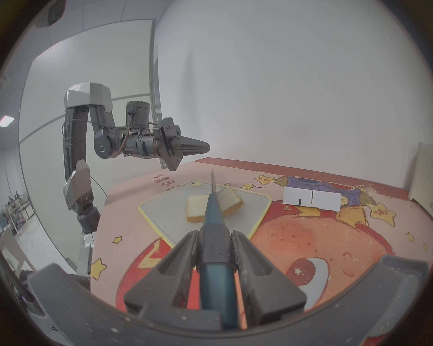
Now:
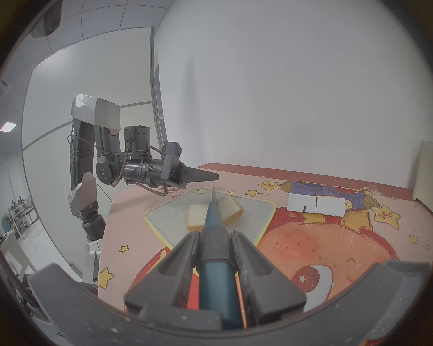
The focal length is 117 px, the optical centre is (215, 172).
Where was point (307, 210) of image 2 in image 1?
[302, 204]
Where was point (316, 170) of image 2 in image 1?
[312, 167]
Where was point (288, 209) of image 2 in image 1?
[283, 202]
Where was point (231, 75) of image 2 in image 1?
[230, 70]
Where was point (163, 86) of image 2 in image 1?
[162, 79]
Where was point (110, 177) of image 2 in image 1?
moved
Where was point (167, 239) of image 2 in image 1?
[162, 230]
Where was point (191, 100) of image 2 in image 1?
[190, 94]
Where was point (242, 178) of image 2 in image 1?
[238, 172]
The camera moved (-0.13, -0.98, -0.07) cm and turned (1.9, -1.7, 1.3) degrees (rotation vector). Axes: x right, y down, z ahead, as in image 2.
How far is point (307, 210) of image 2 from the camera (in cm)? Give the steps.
Same point in image 1: (302, 204)
Lens distortion: too large to triangulate
Depth ≈ 18.1 cm
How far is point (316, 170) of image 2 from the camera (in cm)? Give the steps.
Same point in image 1: (312, 167)
Lens distortion: too large to triangulate
Depth ≈ 34.0 cm
